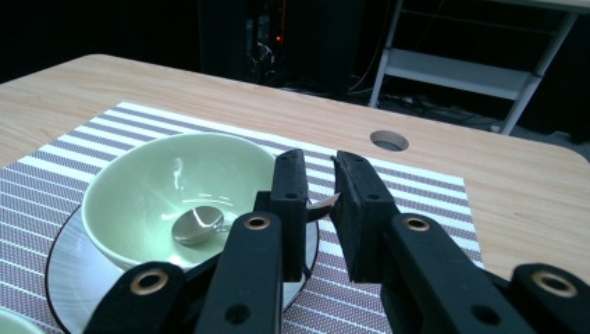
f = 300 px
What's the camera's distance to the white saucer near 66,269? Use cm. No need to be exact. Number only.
19
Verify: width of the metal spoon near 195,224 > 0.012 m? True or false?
True
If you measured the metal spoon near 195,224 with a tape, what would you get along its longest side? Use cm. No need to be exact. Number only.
4
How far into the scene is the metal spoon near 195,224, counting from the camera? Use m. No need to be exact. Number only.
0.21
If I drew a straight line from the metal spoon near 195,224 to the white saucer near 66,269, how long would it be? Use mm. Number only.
82
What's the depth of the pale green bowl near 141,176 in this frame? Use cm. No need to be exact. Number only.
22
